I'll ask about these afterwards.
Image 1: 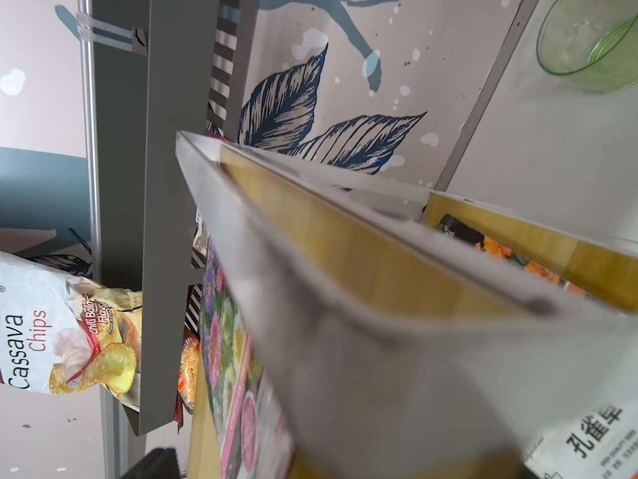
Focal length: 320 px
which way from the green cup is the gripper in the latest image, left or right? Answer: Left.
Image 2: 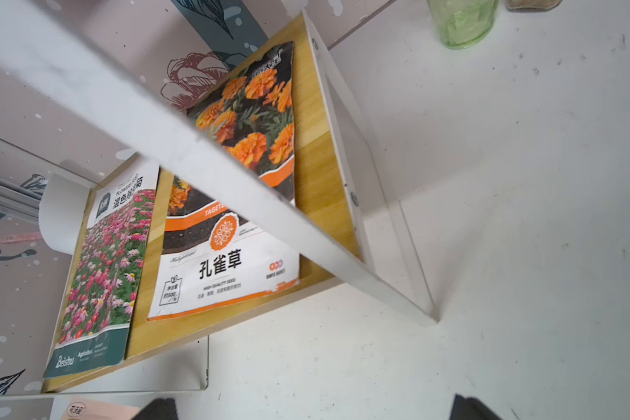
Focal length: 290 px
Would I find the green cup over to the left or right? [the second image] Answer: Right.
